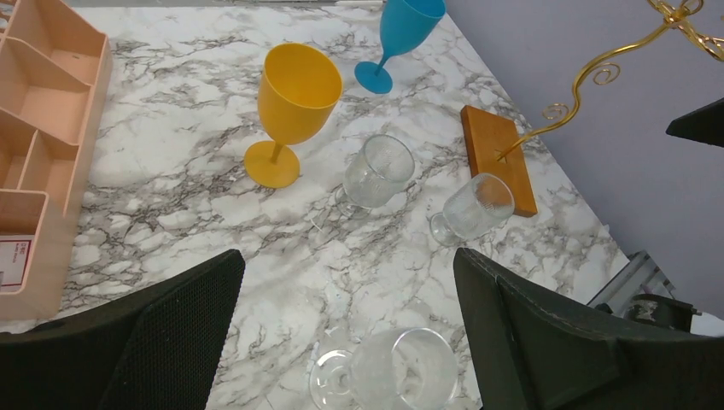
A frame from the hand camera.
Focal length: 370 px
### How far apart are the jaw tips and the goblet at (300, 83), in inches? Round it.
12

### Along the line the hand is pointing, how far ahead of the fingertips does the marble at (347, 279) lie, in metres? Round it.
0.15

